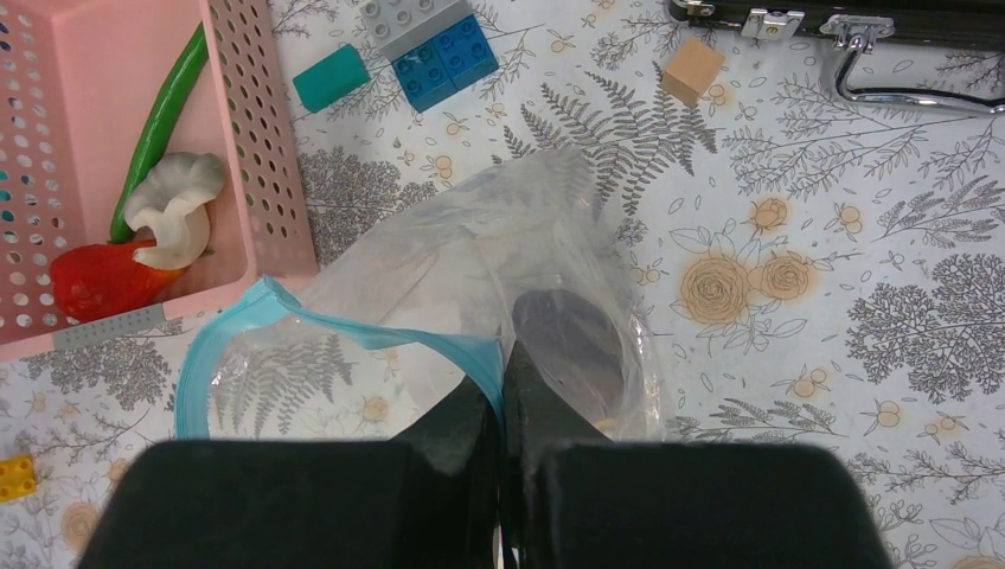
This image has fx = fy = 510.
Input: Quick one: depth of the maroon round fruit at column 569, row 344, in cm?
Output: 32.9 centimetres.
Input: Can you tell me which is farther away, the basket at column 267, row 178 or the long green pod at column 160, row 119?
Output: The long green pod.
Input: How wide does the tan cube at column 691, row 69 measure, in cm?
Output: 2.7 centimetres.
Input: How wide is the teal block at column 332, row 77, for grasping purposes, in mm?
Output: 28 millimetres.
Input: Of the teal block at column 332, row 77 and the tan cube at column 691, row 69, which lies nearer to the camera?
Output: The tan cube.
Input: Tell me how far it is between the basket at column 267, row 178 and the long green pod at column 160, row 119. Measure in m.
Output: 0.132 metres.
